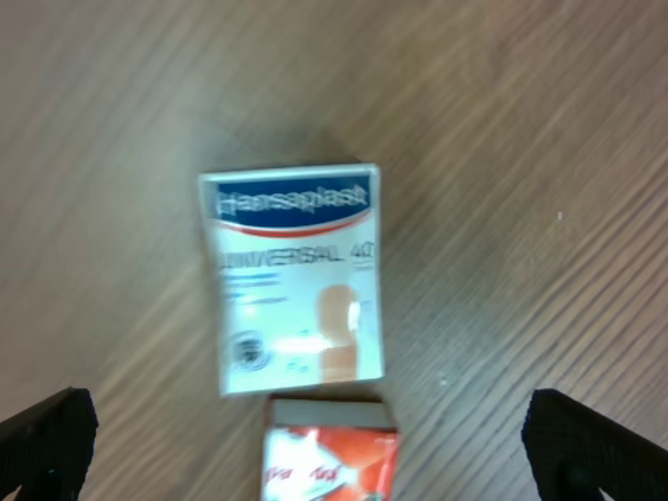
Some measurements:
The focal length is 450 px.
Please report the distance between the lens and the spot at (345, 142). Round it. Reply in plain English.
It's roughly 24 centimeters from the lens.
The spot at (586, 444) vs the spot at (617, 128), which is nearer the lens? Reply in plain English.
The spot at (586, 444) is closest.
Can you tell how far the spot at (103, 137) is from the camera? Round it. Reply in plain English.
Its depth is about 22 centimeters.
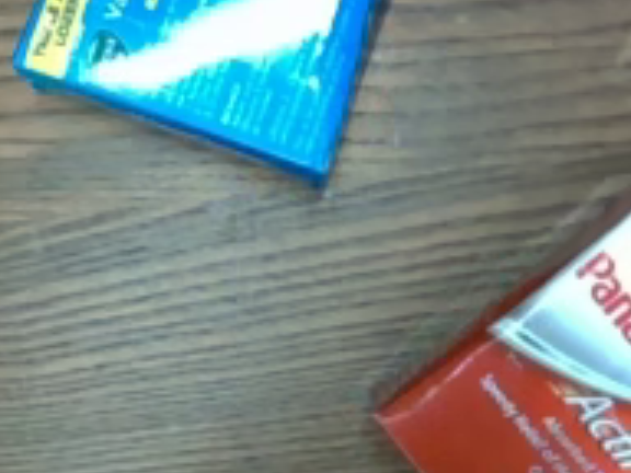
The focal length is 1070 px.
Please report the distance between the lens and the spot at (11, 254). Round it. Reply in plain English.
It's roughly 28 centimeters from the lens.
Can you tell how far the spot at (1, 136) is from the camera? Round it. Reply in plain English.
Its depth is about 28 centimeters.
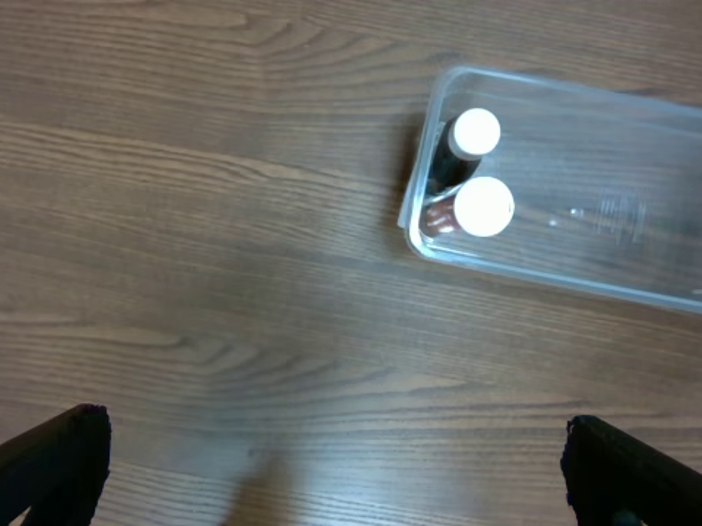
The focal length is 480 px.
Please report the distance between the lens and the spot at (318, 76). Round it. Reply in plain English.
It's roughly 41 centimeters from the lens.
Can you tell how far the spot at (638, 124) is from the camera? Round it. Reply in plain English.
Its depth is about 43 centimeters.
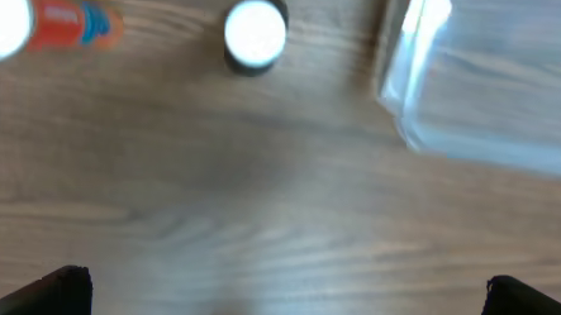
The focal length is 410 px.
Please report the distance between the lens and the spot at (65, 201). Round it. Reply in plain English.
It's roughly 33 centimeters from the lens.
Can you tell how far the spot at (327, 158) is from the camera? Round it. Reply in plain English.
Its depth is about 33 centimeters.
